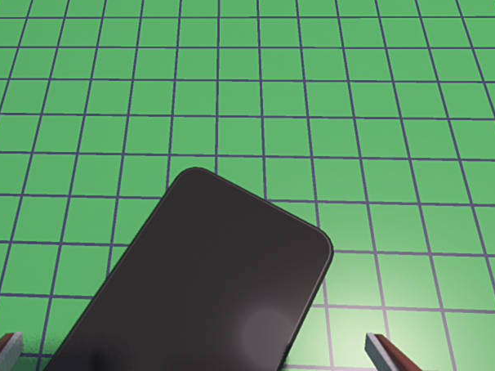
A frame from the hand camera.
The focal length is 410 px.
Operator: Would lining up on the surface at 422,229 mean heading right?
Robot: Yes
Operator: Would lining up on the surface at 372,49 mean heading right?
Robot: Yes
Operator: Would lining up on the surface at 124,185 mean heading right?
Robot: No
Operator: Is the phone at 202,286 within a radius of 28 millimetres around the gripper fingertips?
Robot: No
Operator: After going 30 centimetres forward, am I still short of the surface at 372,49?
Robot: No
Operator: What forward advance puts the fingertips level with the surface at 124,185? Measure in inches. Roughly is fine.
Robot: Around 3 inches
